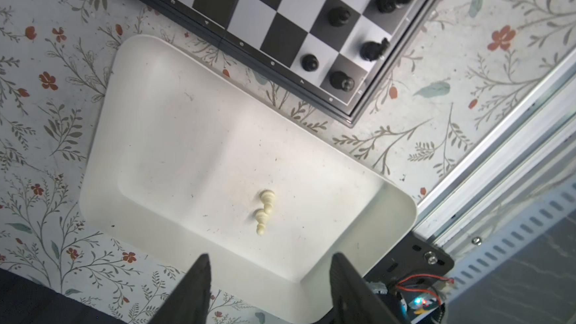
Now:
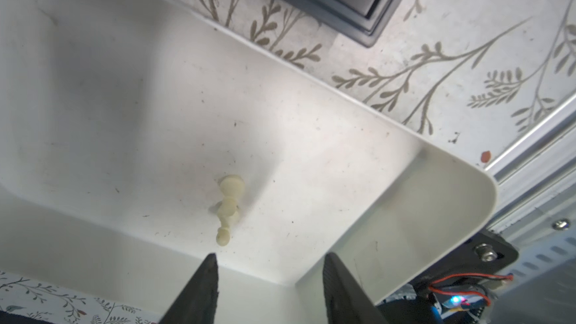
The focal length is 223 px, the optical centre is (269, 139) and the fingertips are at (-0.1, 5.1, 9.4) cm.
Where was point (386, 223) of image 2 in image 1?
[364, 231]
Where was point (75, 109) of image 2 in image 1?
[185, 143]
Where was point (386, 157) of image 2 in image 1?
[363, 186]
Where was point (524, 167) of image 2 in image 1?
[447, 199]
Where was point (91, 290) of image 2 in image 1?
[169, 261]
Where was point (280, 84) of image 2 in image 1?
[304, 140]
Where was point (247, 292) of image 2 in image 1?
[267, 281]
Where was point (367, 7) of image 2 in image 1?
[349, 111]
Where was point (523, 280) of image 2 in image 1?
[464, 288]
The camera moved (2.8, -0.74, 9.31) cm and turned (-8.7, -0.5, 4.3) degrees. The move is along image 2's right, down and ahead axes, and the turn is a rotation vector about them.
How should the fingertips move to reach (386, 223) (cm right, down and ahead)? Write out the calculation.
Same point in image 1: (364, 231)
Lens distortion: small, but non-square pixels can throw off triangulation
Depth by eye ≈ 14.8 cm
Right of the camera ≈ 7.8 cm
Down from the camera ≈ 5.2 cm
From the fingertips = (right, down, depth) − fingertips = (7.8, 5.2, 14.8) − (-0.1, 5.1, 9.4) = (7.9, 0.1, 5.4) cm
Between the fingers? no
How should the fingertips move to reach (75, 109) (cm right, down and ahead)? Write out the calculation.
Same point in image 1: (185, 143)
Lens distortion: small
Corrected for the turn = (185, 143) rotated by (8.7, 0.5, -4.3) degrees = (186, 115)
Shift in x = 186 − 75 = 111 px
Pixels from centre = 186 − 269 = -83 px
Depth = (focal length × move right − pixels from centre × move ahead) / shift = (223 × 2.8 − (-83) × 9.31) / 111 = (624.4 − (-772.73)) / 111 = 1397.13 / 111 = 12.6 cm
Right of the camera = (x − centre x) × depth / focal length = (75 − 269) × 12.6 / 223 = -11.0 cm
Down from the camera = (y − centre y) × depth / focal length = (109 − 139) × 12.6 / 223 = -1.7 cm
From the fingertips = (right, down, depth) − fingertips = (-11.0, -1.7, 12.6) − (-0.1, 5.1, 9.4) = (-10.9, -6.8, 3.2) cm
Between the fingers? no
